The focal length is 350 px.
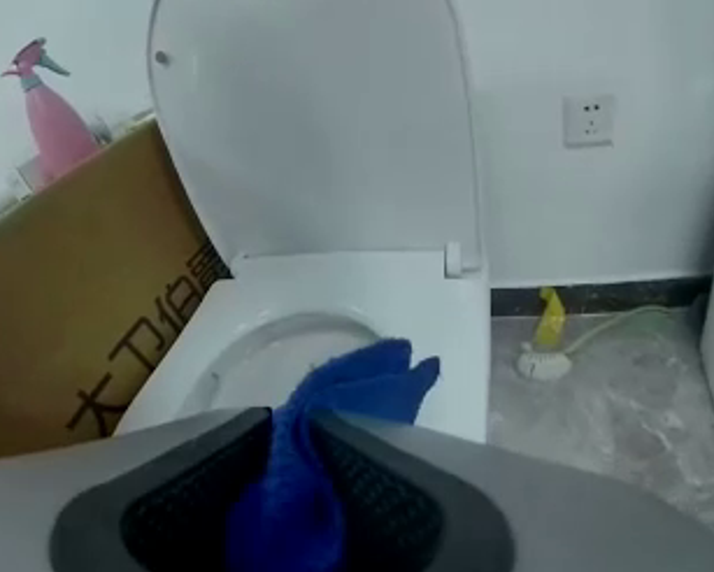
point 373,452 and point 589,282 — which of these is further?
point 589,282

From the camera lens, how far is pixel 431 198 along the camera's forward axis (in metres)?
0.357

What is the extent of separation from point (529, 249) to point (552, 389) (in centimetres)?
28.7

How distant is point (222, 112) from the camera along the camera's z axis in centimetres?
35.0

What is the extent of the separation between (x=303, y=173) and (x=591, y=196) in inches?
21.75

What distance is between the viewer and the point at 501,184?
63.4cm

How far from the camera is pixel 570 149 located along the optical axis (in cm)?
55.5

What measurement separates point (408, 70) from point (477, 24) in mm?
305

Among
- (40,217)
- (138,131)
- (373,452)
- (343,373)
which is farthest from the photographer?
(138,131)

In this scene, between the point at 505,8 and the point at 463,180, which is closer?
the point at 463,180

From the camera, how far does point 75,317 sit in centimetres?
30.8

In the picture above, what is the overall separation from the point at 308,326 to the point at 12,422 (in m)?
0.359

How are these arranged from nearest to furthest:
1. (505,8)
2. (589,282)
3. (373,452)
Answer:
(373,452)
(505,8)
(589,282)

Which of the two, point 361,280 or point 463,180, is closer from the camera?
point 463,180

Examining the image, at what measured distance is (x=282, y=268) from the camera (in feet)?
1.495

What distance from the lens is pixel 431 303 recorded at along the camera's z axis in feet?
1.200

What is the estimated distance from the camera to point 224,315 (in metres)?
0.434

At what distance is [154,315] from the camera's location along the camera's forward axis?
0.414 meters

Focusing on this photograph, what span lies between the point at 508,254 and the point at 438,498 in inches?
29.51

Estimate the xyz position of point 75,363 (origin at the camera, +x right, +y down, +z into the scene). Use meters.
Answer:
(-0.300, 0.095, 0.308)

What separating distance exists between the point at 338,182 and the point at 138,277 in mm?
276

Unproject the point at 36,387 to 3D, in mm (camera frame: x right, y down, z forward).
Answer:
(-315, 115, 264)

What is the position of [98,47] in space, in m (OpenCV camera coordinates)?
(-0.581, -0.544, 0.558)
